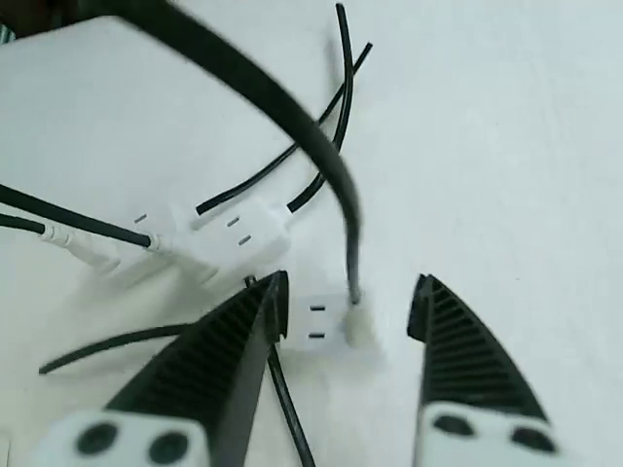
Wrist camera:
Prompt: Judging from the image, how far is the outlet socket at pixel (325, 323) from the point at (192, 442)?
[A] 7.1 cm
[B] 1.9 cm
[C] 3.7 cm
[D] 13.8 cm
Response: [D]

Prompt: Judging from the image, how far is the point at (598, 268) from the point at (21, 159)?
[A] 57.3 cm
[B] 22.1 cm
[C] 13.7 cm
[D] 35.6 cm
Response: [D]

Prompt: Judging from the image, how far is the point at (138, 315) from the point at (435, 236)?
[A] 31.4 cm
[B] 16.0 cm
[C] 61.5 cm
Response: [B]

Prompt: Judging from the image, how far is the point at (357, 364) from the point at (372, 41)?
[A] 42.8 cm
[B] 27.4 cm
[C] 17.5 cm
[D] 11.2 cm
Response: [C]

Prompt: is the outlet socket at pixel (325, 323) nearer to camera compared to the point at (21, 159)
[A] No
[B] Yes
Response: [B]

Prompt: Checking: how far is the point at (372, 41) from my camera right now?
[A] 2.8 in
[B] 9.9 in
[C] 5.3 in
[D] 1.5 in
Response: [B]

